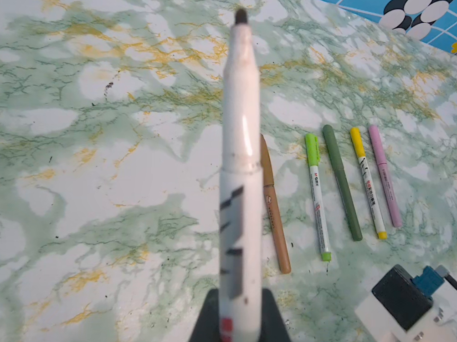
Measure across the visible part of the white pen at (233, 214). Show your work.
Physical span ≈ 1.0 cm
Opposite edges: (218, 214), (262, 214)
Span in the image = 262 − 218 = 44 px
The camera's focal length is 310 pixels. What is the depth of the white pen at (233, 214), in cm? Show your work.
Depth = focal length × physical span ÷ span in the image = 310 × 1.0 ÷ 44 = 7.0 cm
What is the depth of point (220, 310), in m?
0.074
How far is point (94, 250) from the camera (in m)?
0.236
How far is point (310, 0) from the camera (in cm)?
54.1
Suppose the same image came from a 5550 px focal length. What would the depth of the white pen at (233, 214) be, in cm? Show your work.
Depth = focal length × physical span ÷ span in the image = 5550 × 1.0 ÷ 44 = 126.1 cm
